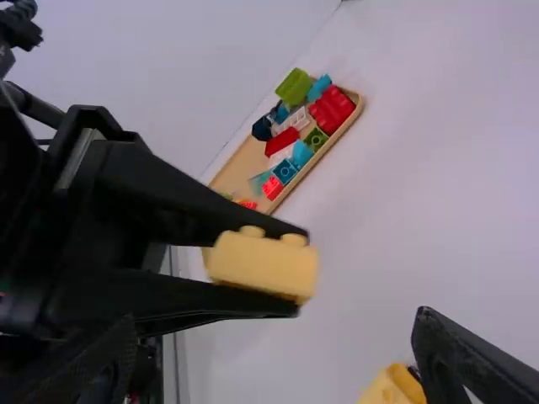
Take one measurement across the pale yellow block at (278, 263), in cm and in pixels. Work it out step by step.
True span ≈ 3.7 cm
Edges: (213, 247), (317, 273)
Apparent span = sqrt((317 - 213)^2 + (273 - 247)^2) = 107 px
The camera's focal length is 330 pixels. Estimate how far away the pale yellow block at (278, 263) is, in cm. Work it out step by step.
Depth = focal length * true span / apparent span = 330 * 3.7 / 107 = 11.4 cm
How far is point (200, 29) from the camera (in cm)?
72.0
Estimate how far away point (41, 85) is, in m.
0.683
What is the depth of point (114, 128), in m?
0.145
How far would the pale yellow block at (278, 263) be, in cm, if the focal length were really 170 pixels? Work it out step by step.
Depth = focal length * true span / apparent span = 170 * 3.7 / 107 = 5.9 cm
